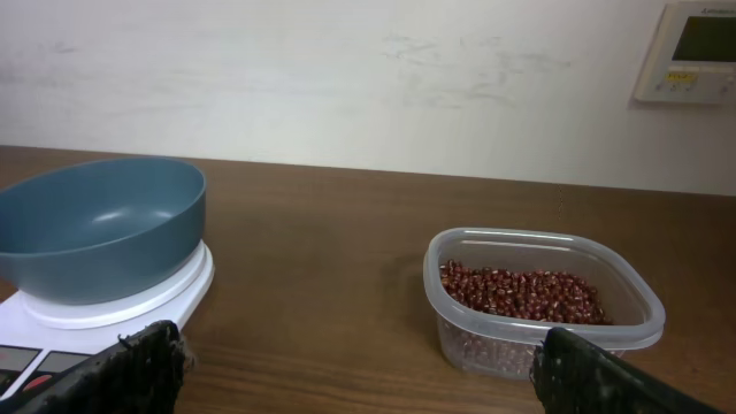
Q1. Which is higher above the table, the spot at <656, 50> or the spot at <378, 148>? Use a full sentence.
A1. The one that's higher is the spot at <656, 50>.

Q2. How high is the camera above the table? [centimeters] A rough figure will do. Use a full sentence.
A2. The camera is 25 cm above the table.

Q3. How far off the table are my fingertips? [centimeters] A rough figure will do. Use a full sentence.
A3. The fingertips are 18 cm off the table.

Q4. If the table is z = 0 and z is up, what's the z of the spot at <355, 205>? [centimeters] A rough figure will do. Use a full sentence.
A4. Measured up from the table, the spot at <355, 205> is at 0 cm.

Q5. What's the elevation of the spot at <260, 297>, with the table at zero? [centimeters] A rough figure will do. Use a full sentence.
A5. Relative to the table, the height of the spot at <260, 297> is 0 cm.

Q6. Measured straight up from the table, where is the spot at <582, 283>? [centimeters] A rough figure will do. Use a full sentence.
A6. The spot at <582, 283> is 5 cm above the table.

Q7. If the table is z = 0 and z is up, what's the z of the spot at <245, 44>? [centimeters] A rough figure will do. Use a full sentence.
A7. Relative to the table, the height of the spot at <245, 44> is 19 cm.

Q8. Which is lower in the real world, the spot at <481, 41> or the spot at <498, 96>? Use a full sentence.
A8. The one that's lower is the spot at <498, 96>.

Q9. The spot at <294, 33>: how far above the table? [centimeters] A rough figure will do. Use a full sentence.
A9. Measured up from the table, the spot at <294, 33> is at 21 cm.

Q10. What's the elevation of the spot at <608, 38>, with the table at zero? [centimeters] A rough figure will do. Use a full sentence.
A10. The spot at <608, 38> is 22 cm above the table.

